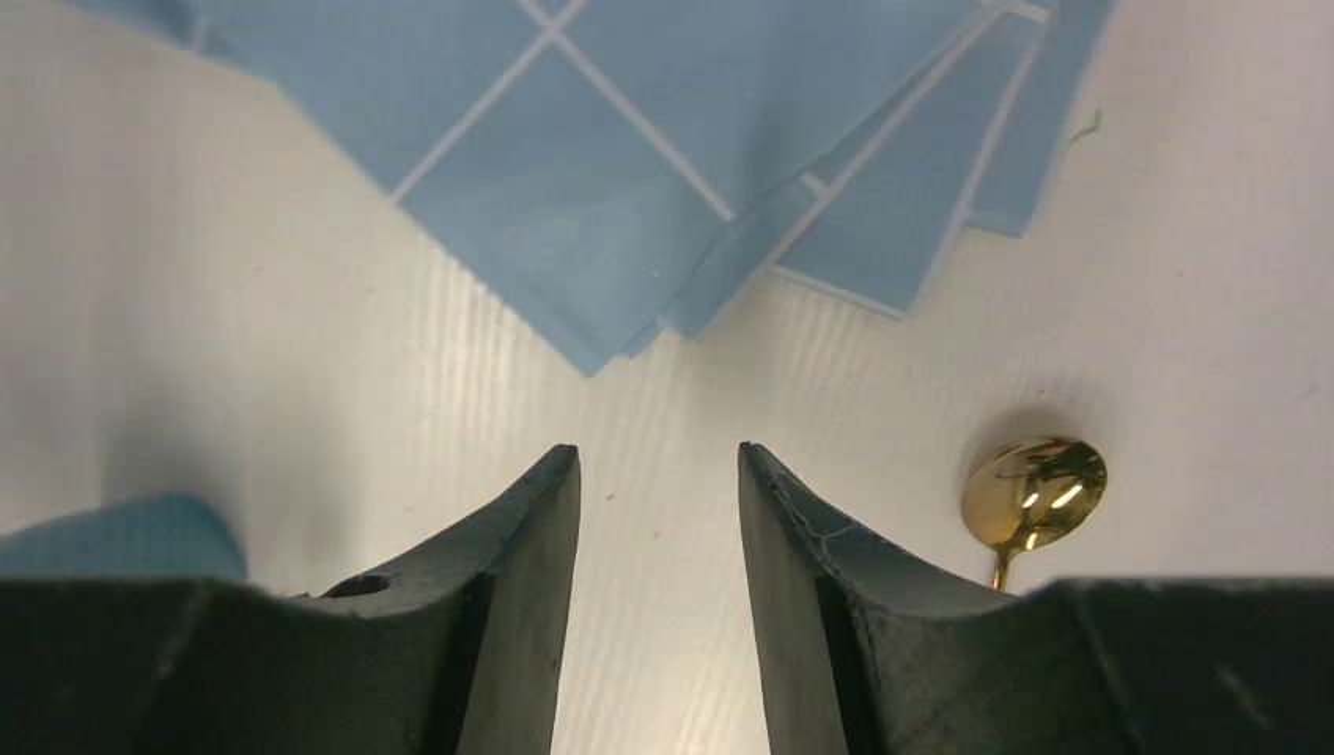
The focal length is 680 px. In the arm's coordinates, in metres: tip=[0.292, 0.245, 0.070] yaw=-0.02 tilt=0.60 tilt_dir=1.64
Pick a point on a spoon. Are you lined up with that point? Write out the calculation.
Spoon: pixel (1035, 488)
Where the gripper would land if lowered vertically: (671, 374)
Error right in the picture ≈ 0.107 m
Error up in the picture ≈ -0.027 m
Picture right, in the arm's axes = (cos(yaw), sin(yaw)) = (cos(-0.02), sin(-0.02)) = (1.000, -0.020)
Picture up, in the arm's axes = (-sin(yaw), cos(yaw)) = (0.020, 1.000)
Move = error right · picture right + error up · picture up = 0.107 · (1.000, -0.020) + (-0.027) · (0.020, 1.000) = (0.106, -0.029) m
New position = tip + move = (0.292, 0.245) + (0.106, -0.029) = (0.398, 0.216) m
Distance to move = √(0.106² + (-0.029)²) = 0.110 m
Lined up (within 0.02 m)? 0.110 ≥ 0.02, so no
